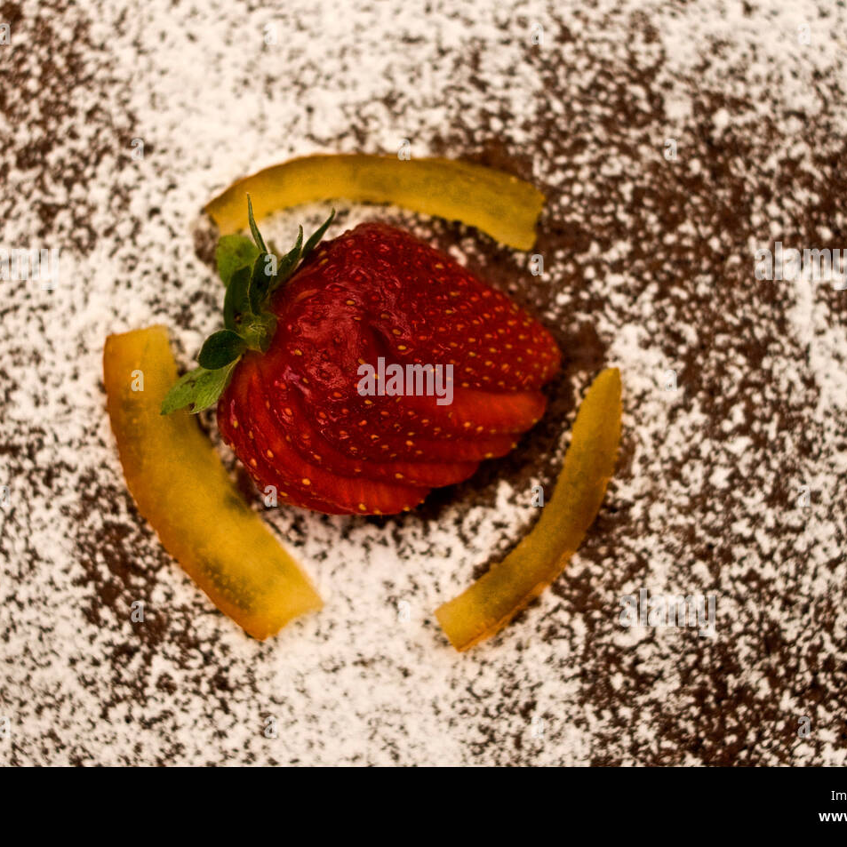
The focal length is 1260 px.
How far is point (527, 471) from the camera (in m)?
0.167
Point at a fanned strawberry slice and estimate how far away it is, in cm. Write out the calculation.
Location: (365, 370)
Edges: (202, 356), (542, 384)
Apparent span = sqrt((542 - 202)^2 + (384 - 356)^2) = 341 px
Physical span ≈ 4.0 cm
Depth = focal length * physical span / apparent span = 1260 * 4.0 / 341 = 14.8 cm
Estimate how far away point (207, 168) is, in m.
0.171
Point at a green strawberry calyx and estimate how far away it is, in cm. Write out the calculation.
Location: (239, 312)
Edges: (170, 414), (334, 211)
Apparent span = sqrt((334 - 170)^2 + (414 - 211)^2) = 261 px
Physical span ≈ 3.0 cm
Depth = focal length * physical span / apparent span = 1260 * 3.0 / 261 = 14.5 cm
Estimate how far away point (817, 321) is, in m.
0.169
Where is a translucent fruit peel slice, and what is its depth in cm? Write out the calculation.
Location: (392, 186)
Edges: (209, 203), (544, 200)
Apparent span = sqrt((544 - 209)^2 + (203 - 200)^2) = 335 px
Physical span ≈ 4.4 cm
Depth = focal length * physical span / apparent span = 1260 * 4.4 / 335 = 16.5 cm
